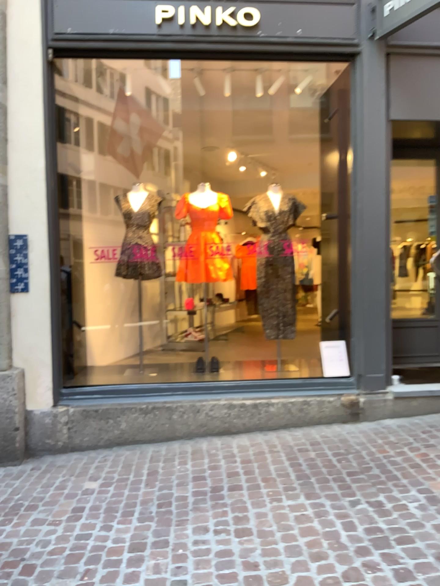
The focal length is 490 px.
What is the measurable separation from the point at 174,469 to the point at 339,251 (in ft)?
7.68

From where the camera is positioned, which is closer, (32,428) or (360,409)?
(32,428)

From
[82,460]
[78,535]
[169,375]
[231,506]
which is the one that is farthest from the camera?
[169,375]

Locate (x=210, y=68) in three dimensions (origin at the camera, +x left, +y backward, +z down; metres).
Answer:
(0.09, -4.22, -1.91)

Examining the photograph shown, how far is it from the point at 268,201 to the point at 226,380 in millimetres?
1663

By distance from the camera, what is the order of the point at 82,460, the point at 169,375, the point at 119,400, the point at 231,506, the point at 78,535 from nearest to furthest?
1. the point at 78,535
2. the point at 231,506
3. the point at 82,460
4. the point at 119,400
5. the point at 169,375

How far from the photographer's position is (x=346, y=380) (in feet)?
13.8

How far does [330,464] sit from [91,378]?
6.92 feet

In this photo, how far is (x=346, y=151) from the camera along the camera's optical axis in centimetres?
422

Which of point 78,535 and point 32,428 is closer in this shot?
point 78,535

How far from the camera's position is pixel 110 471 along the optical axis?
134 inches

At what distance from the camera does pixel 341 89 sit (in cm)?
421

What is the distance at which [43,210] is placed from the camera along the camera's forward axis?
3820mm

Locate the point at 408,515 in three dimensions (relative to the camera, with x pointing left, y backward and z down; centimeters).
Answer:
(-97, -256, 117)

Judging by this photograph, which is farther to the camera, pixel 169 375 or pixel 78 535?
pixel 169 375

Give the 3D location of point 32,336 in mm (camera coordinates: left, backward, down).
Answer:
(1488, -3873, 357)

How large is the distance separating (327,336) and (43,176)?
110 inches

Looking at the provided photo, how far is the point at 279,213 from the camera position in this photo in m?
4.50

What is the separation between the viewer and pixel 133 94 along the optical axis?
4.30m

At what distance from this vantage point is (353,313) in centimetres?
421

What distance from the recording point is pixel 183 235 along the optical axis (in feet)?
14.4

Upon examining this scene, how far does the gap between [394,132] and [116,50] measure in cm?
240

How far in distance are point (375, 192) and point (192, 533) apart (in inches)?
115
